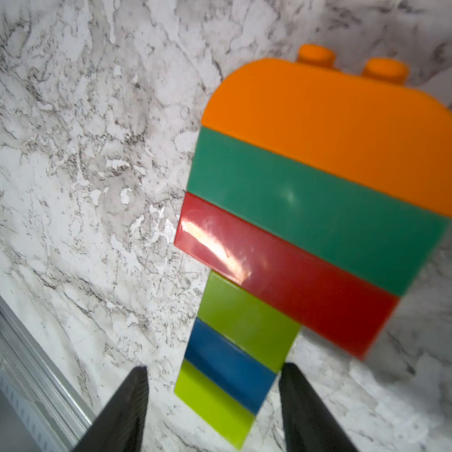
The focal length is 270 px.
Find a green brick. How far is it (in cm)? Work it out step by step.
Location: (254, 325)
Opposite edges: (202, 296), (289, 349)
Span in the image = sqrt((289 - 202)**2 + (349 - 296)**2) = 102 px
Real span ~ 3.4 cm
Distance from the camera = focal length * real span / span in the image = 270 * 3.4 / 102 = 9.0 cm
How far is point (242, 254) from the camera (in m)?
0.084
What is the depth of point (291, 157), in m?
0.070
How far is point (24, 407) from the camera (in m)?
0.291
